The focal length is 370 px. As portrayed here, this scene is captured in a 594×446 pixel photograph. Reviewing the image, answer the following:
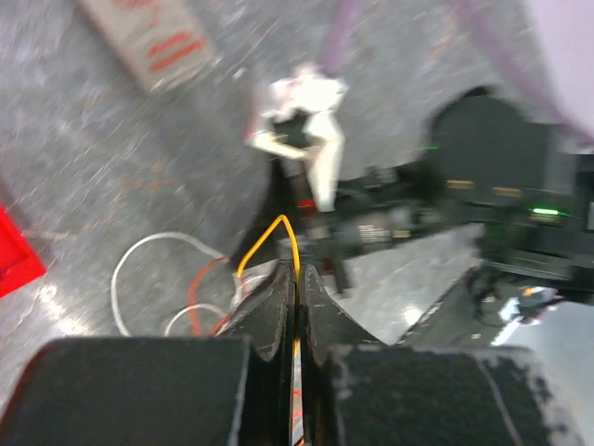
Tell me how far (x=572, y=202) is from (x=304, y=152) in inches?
6.77

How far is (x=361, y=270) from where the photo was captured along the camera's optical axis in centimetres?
42.0

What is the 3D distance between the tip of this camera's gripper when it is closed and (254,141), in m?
0.08

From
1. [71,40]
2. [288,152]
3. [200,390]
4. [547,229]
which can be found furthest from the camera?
[71,40]

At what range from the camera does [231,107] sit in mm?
354

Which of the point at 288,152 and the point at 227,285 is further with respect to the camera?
the point at 227,285

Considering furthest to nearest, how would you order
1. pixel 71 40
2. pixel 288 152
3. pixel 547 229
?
1. pixel 71 40
2. pixel 547 229
3. pixel 288 152

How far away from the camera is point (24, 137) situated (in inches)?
11.00

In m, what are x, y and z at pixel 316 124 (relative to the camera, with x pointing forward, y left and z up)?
(0.191, -0.007, 0.052)

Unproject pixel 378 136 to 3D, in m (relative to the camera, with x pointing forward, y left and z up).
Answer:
(0.434, -0.090, 0.105)

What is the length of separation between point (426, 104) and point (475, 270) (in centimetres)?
23.6

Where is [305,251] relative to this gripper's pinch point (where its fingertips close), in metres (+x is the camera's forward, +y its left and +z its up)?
(0.077, -0.004, 0.002)

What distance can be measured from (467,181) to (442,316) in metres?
0.35

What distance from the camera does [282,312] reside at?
0.307 feet

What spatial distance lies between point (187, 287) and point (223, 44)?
23.5 cm

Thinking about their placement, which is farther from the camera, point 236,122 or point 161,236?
point 236,122

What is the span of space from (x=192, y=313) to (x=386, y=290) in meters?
0.23

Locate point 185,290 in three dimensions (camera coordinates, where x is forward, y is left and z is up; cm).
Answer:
(33.2, 10.8, -6.1)

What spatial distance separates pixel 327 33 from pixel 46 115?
0.29 meters

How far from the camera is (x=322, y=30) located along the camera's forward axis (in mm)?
402

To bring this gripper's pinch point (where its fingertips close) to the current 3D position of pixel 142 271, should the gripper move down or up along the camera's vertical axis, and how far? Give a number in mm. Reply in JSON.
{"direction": "down", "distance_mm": 22}

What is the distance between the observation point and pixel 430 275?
1.536ft

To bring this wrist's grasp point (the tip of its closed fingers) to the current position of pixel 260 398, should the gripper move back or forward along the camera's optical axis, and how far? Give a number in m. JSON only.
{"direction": "back", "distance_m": 0.097}

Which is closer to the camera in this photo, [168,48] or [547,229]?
[547,229]

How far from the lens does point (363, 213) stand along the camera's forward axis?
24.1cm

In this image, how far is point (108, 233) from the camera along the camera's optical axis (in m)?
0.30

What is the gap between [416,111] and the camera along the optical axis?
1.517 ft
